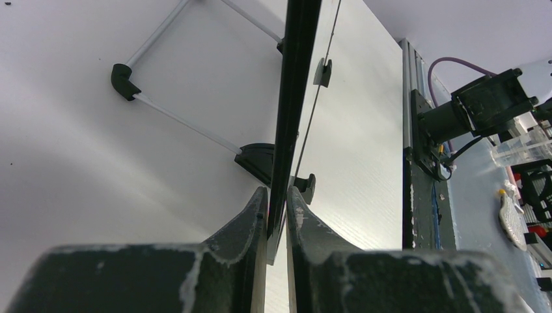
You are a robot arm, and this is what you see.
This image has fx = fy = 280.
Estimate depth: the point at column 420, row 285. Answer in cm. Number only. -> 3.1
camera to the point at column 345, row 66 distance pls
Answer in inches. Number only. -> 16.3
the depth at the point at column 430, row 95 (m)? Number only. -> 0.641
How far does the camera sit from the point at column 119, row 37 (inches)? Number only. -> 7.8
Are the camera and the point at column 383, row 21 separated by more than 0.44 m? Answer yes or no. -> Yes
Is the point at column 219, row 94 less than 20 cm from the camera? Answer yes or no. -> No
